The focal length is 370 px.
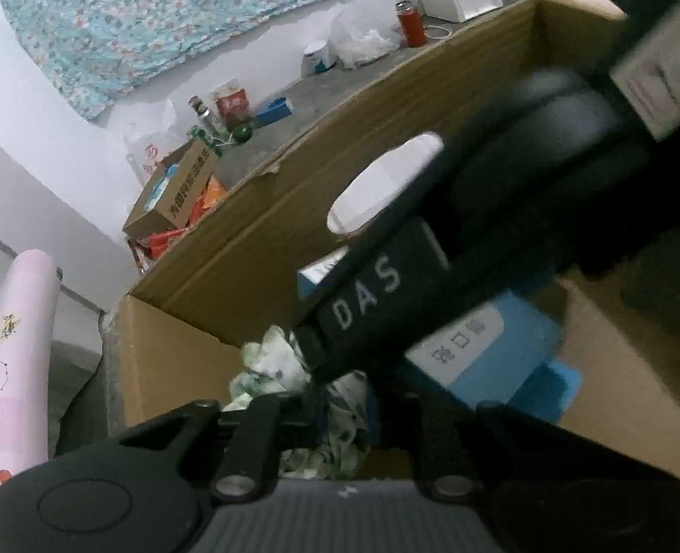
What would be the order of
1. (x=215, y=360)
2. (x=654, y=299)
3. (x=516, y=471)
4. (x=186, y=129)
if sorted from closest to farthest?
(x=516, y=471) < (x=654, y=299) < (x=215, y=360) < (x=186, y=129)

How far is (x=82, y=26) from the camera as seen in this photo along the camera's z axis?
0.876 meters

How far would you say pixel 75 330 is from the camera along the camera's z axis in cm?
107.2

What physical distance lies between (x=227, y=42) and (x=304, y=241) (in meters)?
1.372

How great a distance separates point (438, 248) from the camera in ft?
0.256

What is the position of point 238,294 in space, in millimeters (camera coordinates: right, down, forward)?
(-62, 11, 222)

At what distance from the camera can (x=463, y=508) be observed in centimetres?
5.1

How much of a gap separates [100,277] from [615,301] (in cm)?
134.7

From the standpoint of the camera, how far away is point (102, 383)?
1.081 metres

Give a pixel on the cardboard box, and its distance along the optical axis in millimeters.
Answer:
(263, 251), 213 millimeters

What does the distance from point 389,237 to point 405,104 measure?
13.7cm

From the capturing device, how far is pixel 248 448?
2.84 inches

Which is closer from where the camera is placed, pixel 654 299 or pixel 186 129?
pixel 654 299

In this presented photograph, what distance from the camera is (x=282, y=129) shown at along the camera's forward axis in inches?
49.01

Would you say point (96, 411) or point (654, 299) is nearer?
point (654, 299)

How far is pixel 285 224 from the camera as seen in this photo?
20.9 cm

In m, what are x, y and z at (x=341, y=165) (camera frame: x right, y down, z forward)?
(0.001, -0.062, 0.201)

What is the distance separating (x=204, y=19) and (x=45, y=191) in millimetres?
837

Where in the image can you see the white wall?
(35, 117)
